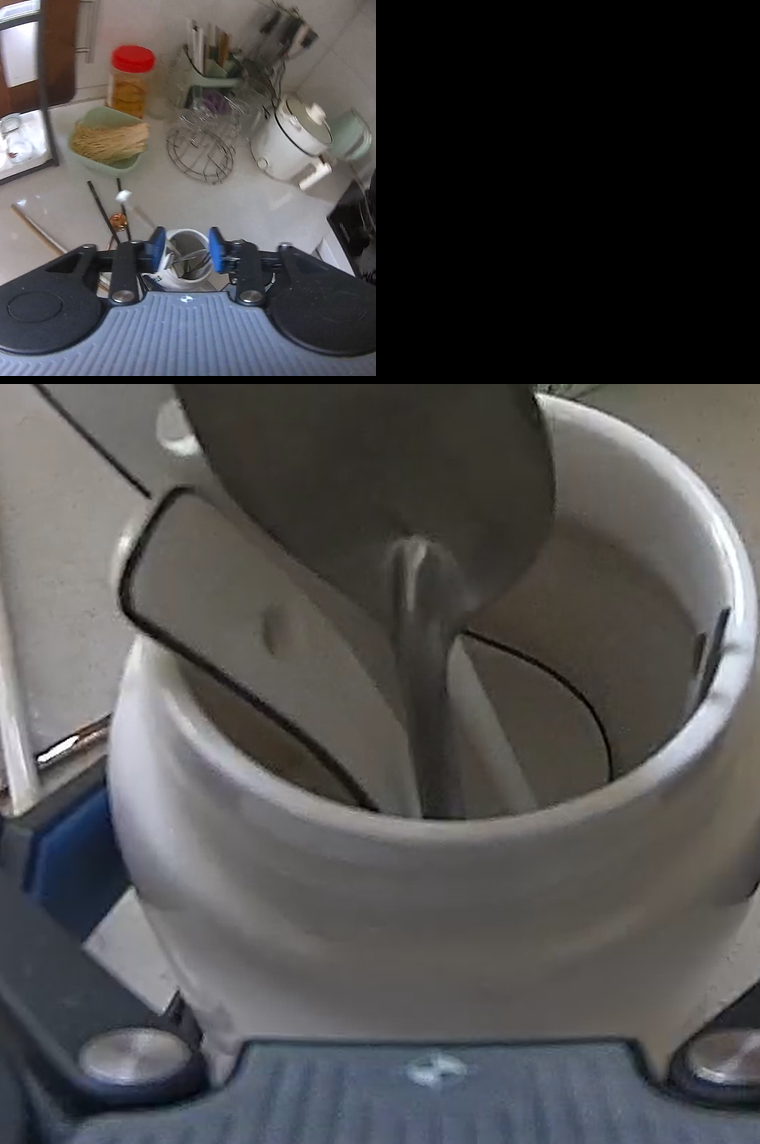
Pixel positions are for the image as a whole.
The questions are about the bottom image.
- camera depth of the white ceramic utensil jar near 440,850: 3.4 in
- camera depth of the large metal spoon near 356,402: 3.3 in
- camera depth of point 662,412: 12.8 in
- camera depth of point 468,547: 3.7 in
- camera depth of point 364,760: 4.1 in
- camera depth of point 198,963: 4.2 in
